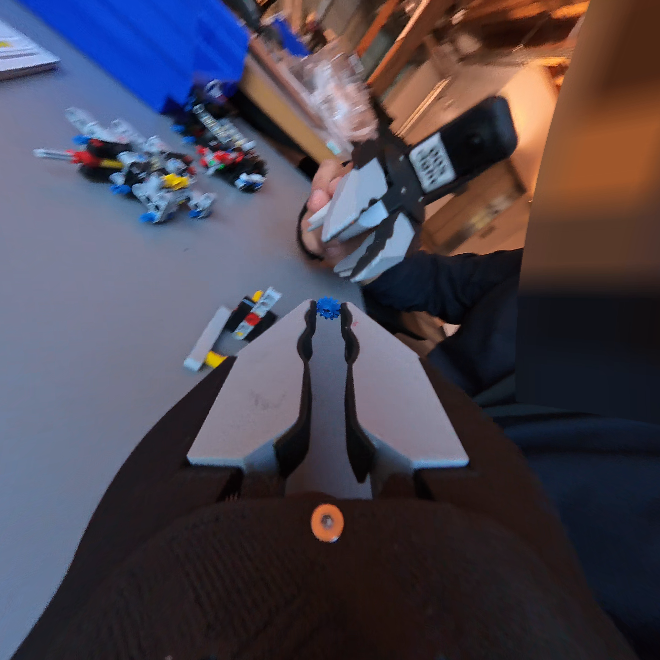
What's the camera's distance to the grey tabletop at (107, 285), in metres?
0.150 m
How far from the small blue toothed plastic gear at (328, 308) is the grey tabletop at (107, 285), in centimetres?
12.0 cm
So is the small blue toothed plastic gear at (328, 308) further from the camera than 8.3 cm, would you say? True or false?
true
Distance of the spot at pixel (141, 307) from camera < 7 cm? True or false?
false
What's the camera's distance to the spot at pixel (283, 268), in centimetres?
28.8 cm
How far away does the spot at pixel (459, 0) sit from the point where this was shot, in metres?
4.577 m
